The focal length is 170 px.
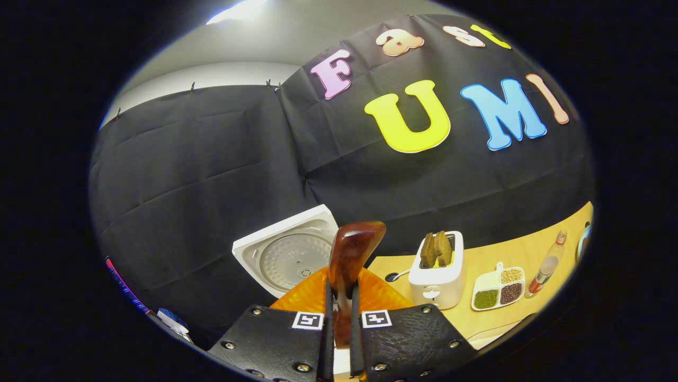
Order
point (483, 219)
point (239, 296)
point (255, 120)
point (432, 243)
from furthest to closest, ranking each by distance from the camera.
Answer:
point (255, 120), point (239, 296), point (483, 219), point (432, 243)

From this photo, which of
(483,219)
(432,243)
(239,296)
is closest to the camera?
(432,243)

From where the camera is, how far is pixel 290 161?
1052mm

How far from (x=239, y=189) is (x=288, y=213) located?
0.346m

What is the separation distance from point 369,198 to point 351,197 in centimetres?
10.6

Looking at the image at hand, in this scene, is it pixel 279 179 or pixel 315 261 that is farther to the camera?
pixel 279 179

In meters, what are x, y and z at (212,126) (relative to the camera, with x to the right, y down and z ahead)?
(-0.771, -0.466, 0.725)

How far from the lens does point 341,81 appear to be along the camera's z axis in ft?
2.327

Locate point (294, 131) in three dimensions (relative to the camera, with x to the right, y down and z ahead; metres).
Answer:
(-0.298, -0.458, 1.006)

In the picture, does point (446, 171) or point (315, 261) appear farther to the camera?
point (446, 171)

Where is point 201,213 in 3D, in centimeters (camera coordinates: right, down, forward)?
(-74.2, 11.6, 68.2)

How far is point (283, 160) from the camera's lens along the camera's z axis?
102.6 centimetres

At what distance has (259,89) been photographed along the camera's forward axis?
1.007 metres

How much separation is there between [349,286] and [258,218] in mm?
938

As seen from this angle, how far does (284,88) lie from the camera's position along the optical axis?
0.983 m

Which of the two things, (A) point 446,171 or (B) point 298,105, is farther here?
(B) point 298,105

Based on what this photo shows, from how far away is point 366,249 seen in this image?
89 millimetres

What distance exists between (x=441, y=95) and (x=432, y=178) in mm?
399

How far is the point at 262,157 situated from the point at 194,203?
0.520 metres

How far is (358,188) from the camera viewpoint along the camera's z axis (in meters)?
0.844

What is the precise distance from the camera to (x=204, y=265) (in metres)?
0.603

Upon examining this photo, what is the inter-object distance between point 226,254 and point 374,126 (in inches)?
41.90

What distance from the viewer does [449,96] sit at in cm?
45.7
